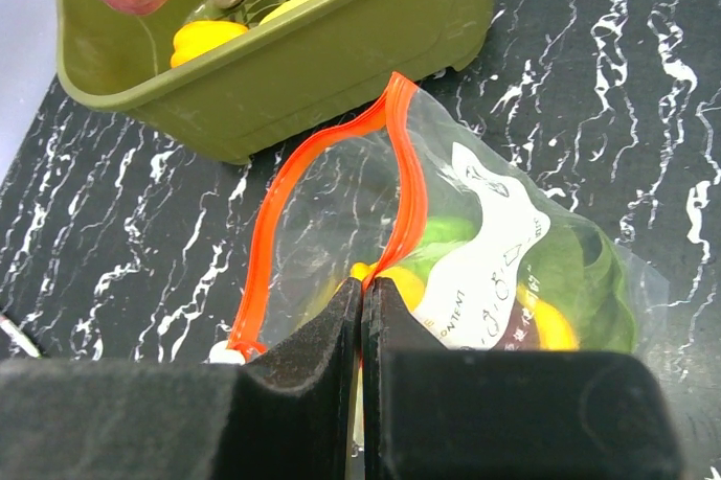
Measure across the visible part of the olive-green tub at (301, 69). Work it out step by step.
Physical size ≈ 32.1 cm
Edges: (59, 71), (436, 71)
Apparent size = 436 − 59 = 377 px
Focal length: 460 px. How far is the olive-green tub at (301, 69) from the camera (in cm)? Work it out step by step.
Depth = focal length × physical size ÷ apparent size = 460 × 32.1 ÷ 377 = 39.2 cm
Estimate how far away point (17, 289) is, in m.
0.550
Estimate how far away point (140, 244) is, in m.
0.512
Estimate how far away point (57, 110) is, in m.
0.624
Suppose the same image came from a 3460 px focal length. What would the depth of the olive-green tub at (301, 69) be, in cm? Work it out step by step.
Depth = focal length × physical size ÷ apparent size = 3460 × 32.1 ÷ 377 = 294.6 cm
